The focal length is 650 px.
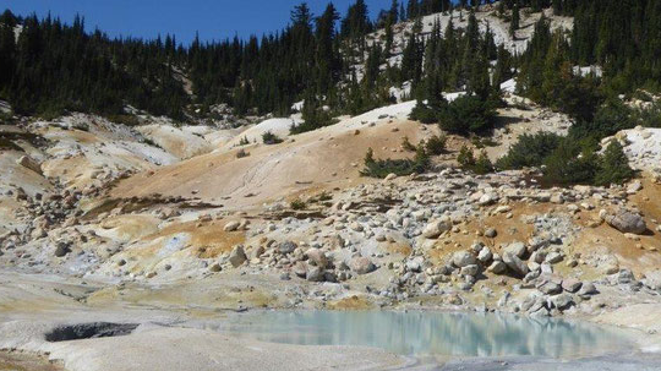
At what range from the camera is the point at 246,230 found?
30.1 metres

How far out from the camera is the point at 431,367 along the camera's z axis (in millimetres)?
13517

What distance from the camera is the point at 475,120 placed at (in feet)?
147

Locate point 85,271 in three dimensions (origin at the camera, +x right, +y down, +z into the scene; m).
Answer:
(-10.65, 3.74, 28.75)

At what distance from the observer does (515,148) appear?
3835cm

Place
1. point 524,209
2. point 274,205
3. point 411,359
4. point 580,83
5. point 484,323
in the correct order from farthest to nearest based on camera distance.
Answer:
point 580,83 > point 274,205 > point 524,209 > point 484,323 > point 411,359

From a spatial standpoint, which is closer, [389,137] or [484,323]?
[484,323]

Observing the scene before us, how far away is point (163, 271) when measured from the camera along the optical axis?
27186mm

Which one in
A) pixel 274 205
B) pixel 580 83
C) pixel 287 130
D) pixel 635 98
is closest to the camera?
pixel 274 205

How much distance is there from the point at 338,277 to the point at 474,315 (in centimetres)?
610

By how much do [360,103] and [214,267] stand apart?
40.9 meters

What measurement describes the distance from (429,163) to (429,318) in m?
20.1

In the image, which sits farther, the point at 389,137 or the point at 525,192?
the point at 389,137

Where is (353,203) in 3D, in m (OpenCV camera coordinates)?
(1.15, 0.93, 32.51)

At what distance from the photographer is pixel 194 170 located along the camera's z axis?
4656 cm

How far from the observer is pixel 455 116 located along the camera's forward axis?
149 ft

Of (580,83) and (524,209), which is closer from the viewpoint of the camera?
(524,209)

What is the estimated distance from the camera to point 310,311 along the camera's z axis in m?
21.8

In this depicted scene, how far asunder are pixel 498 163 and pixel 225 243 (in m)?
17.6

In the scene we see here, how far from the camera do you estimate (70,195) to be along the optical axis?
4466cm

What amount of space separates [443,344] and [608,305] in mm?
7488

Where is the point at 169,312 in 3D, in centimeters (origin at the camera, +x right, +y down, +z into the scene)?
(-496, 394, 2023)

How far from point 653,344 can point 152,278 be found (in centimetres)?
1886
